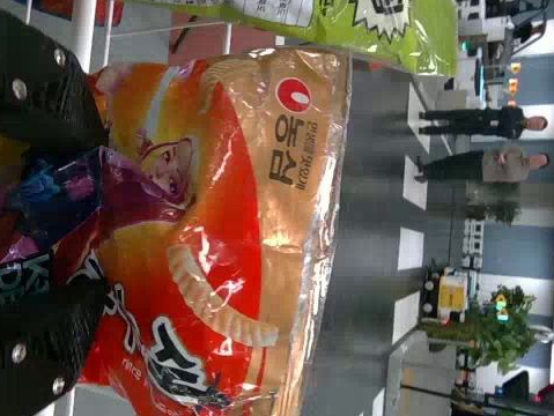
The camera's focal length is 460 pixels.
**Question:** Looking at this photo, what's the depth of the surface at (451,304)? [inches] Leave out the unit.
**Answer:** 239.1

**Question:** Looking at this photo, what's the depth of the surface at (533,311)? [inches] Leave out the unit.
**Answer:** 234.7

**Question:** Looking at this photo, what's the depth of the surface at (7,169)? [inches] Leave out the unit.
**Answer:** 6.0

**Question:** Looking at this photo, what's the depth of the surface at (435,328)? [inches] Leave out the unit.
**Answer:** 235.9

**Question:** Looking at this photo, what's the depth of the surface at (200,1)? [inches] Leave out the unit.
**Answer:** 6.7

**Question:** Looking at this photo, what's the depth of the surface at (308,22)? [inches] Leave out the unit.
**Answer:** 7.1

